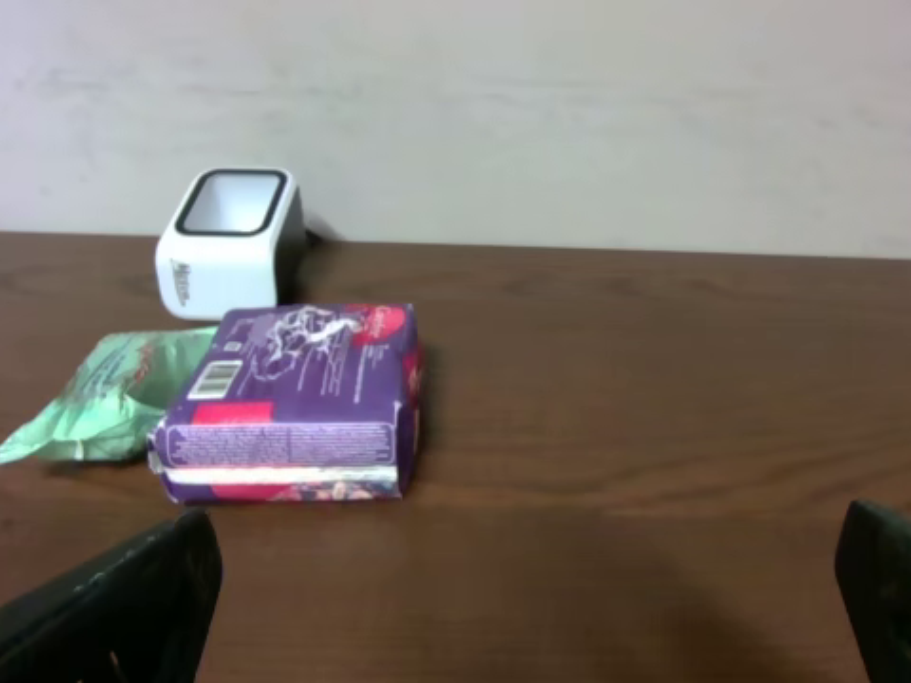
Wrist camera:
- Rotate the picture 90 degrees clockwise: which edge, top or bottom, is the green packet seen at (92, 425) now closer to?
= top
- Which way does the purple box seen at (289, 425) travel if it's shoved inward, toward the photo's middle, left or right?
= right
